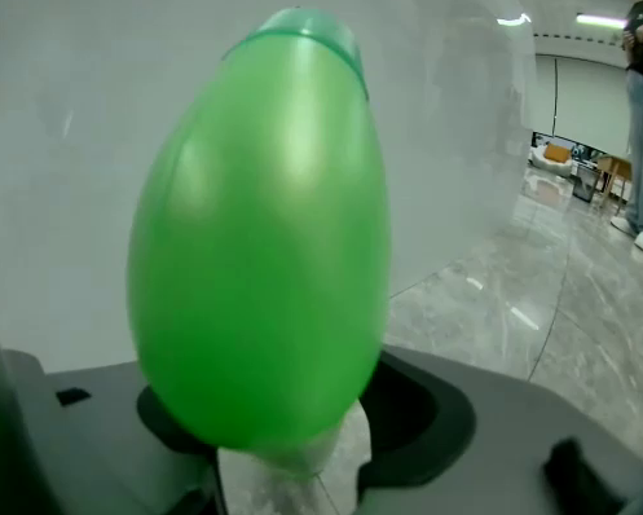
Looking at this photo, what's the depth of the surface at (283, 148)? Reply in plain English.
That's 106 mm.
Estimate depth: the surface at (219, 346). Reply in plain English.
Roughly 96 mm.
Checking: how far is the surface at (254, 183) from the surface at (283, 148)? Reply in plain English.
They're about 28 mm apart.
How much is the distance from the surface at (263, 351) to the surface at (238, 132)? Reply in plain English.
Just about 134 mm.
What depth would a depth sensor at the camera report for the surface at (263, 351)? Reply in plain English.
103 mm.
please estimate depth for the surface at (254, 183)
Reply in plain English.
105 mm, roughly.
From the camera, how far is the surface at (217, 356)? Reply in plain English.
96 mm, roughly.
please estimate depth for the surface at (238, 132)
Reply in plain English.
It's about 102 mm away.
